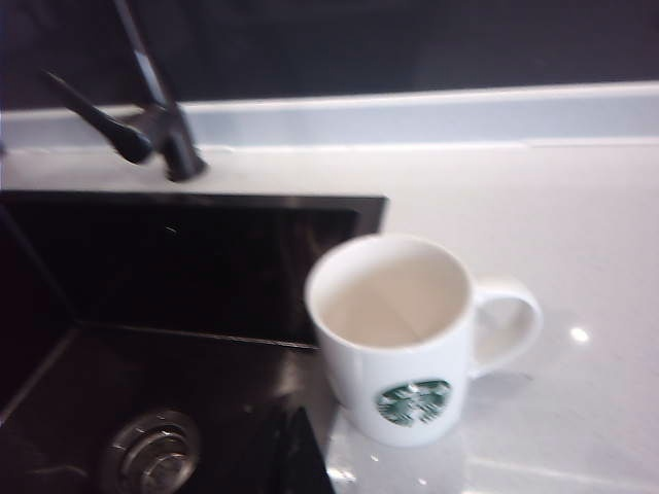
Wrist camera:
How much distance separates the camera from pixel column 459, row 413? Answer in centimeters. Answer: About 26.8 cm.
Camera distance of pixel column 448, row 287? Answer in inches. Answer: Its depth is about 9.8 in.
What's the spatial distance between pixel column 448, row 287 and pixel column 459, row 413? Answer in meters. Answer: Estimated: 0.077 m.
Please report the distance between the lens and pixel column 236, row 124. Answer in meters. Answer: Pixel column 236, row 124 sits about 0.574 m away.
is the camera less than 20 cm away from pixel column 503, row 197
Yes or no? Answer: No
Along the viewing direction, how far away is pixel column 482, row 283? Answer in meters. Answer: I'd say 0.245 m.
